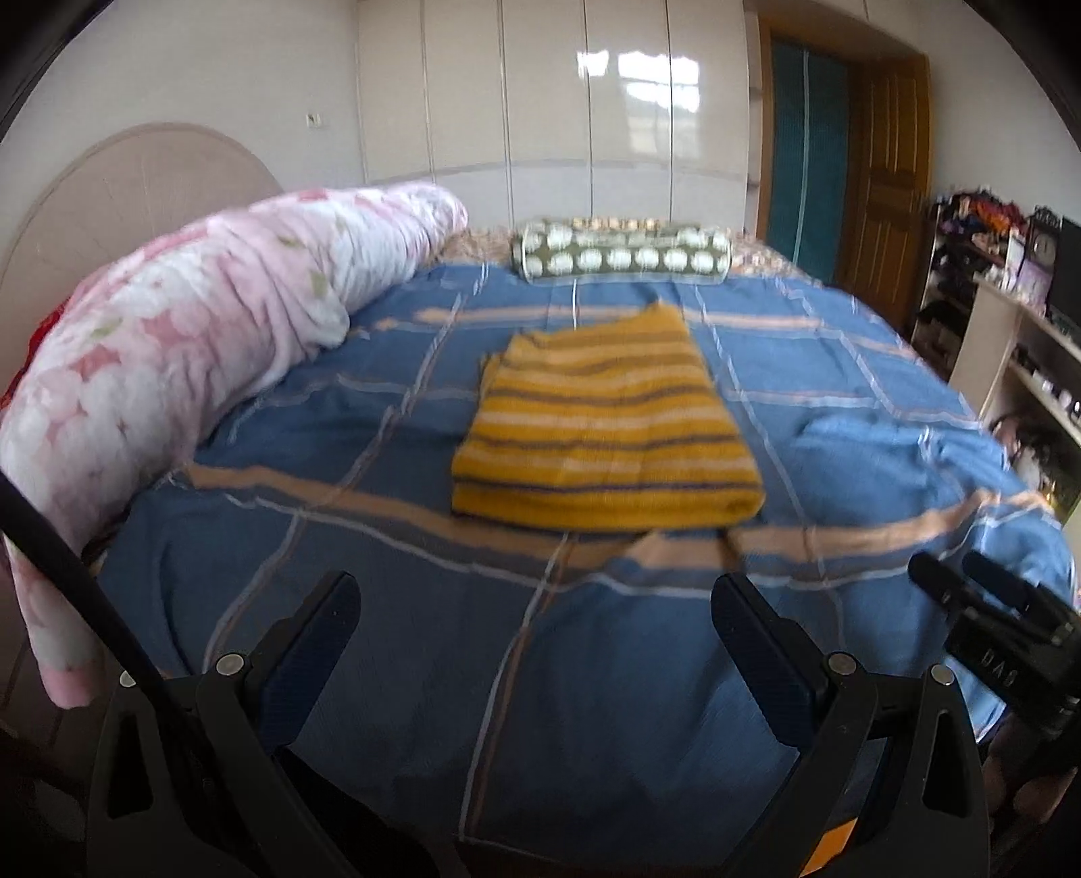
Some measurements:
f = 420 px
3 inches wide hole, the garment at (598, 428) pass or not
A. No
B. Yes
A
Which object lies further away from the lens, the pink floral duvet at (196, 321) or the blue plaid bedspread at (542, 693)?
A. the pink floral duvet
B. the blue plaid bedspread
A
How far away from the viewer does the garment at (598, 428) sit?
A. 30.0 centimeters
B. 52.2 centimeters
A
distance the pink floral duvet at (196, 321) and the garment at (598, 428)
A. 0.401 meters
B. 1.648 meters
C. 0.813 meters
A
